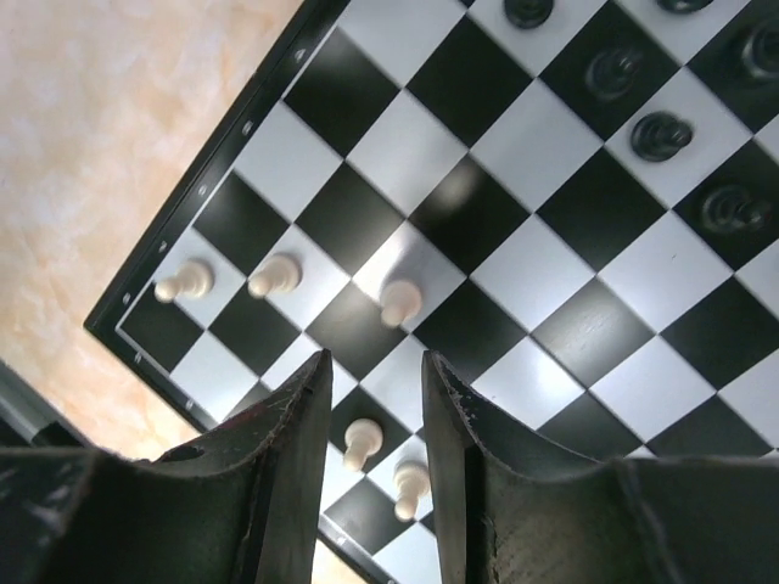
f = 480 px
If the black pawn at (x=661, y=134) swapped spots with whatever lies at the centre of the frame, would the black pawn at (x=661, y=134) head left or right?
left
To keep the white pawn at (x=192, y=280) from colliding with the black pawn at (x=661, y=134), which sideways direction in the image should it not be moved, left or right?
right
Which image direction, right or left, takes a centred tool toward the white pawn at (x=192, y=280)?
left
If detections are sorted by top-left-origin y in ascending order, which comes first, the black pawn at (x=661, y=134) or the white pawn at (x=192, y=280)?
the black pawn
